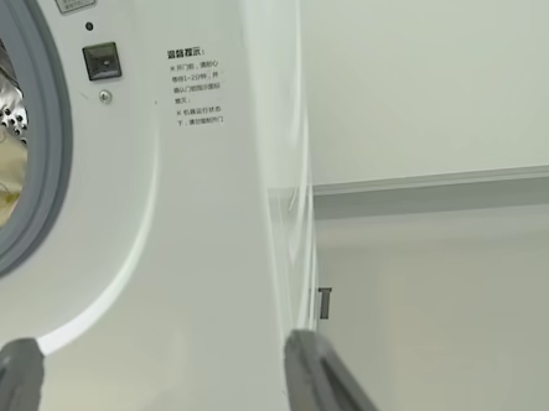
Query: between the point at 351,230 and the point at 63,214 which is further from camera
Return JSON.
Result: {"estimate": "point at 351,230"}
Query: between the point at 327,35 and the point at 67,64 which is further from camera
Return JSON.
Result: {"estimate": "point at 327,35"}
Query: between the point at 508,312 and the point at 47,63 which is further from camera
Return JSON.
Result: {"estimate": "point at 508,312"}
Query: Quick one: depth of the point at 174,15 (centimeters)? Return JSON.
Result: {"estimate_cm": 35}
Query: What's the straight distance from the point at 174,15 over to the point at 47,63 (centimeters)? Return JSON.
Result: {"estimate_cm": 10}
